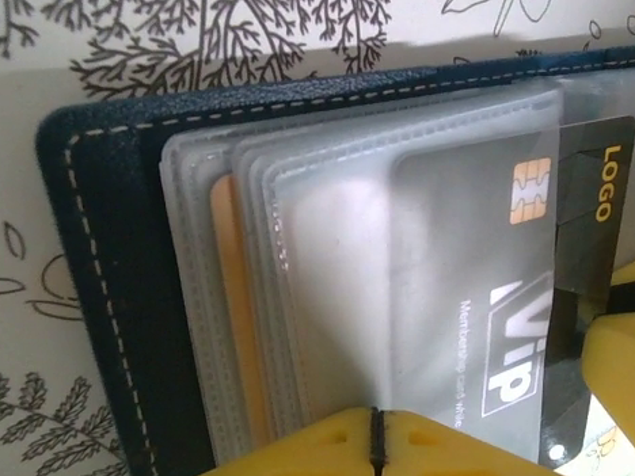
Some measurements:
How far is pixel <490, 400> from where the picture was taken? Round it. 4 inches
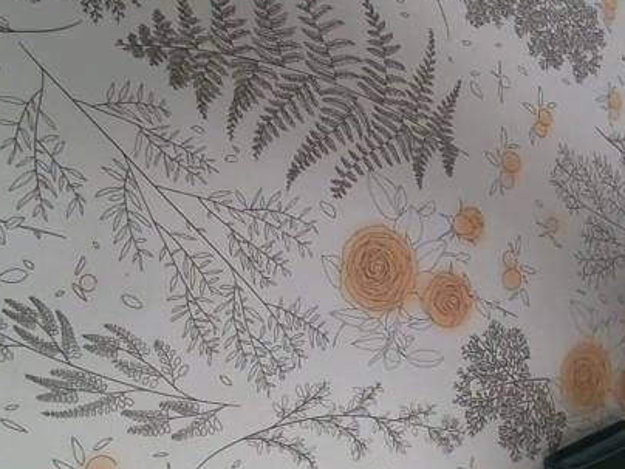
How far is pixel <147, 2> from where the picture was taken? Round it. 10 inches
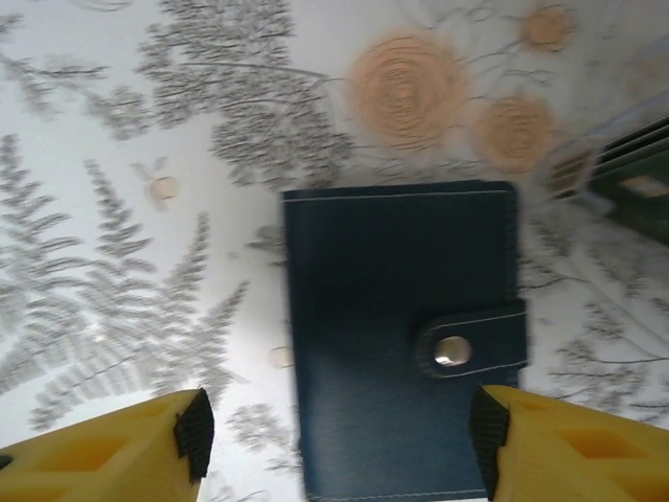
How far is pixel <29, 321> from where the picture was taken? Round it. 6 inches
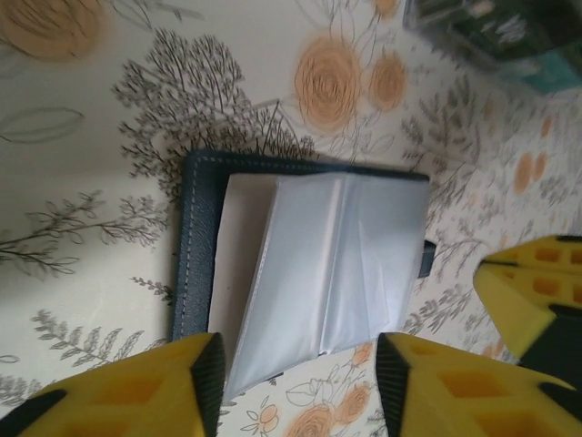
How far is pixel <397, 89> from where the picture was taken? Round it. 7 inches
